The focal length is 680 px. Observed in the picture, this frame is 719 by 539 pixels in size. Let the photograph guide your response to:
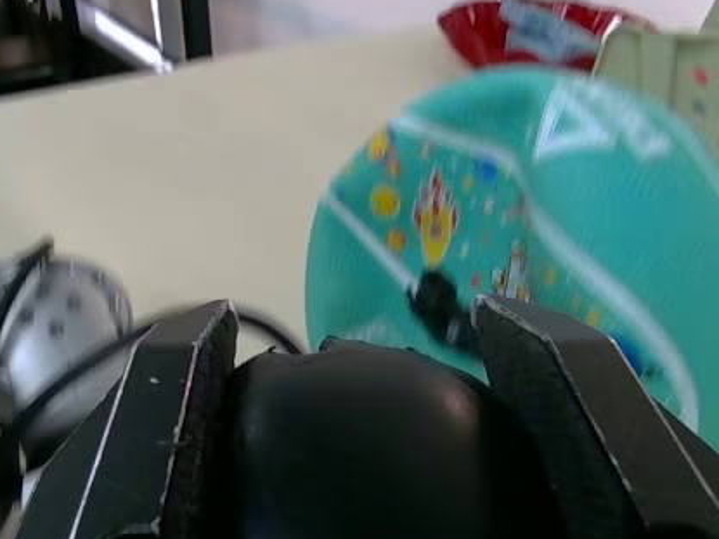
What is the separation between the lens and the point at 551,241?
0.782ft

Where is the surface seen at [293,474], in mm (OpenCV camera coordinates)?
(-7, 21, 68)

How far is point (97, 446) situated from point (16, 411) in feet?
0.613

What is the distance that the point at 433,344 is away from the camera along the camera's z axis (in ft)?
0.854

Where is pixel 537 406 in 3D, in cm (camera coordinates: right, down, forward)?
(1.9, 1.5, 7.6)

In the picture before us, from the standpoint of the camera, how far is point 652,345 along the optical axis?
20.7cm

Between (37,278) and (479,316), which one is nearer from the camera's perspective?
(479,316)

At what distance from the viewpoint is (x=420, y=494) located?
0.067 meters

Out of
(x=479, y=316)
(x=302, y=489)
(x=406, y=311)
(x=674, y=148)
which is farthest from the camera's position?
(x=406, y=311)

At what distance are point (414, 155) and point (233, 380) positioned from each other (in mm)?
211

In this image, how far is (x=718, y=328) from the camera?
21.5cm

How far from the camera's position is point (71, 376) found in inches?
8.16

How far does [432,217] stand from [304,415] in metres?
0.215

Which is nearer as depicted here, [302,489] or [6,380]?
[302,489]

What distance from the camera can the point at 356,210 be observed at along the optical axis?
0.293 metres

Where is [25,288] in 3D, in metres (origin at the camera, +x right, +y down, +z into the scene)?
(-0.125, 0.007, 0.243)

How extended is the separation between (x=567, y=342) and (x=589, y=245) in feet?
0.526

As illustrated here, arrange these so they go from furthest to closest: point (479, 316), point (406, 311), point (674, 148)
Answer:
1. point (406, 311)
2. point (674, 148)
3. point (479, 316)

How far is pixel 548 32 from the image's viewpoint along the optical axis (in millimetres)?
737

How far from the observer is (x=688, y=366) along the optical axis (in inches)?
8.25

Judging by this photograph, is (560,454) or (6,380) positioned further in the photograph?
(6,380)

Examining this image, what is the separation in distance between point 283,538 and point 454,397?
0.083 ft

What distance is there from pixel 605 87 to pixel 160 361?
8.50 inches
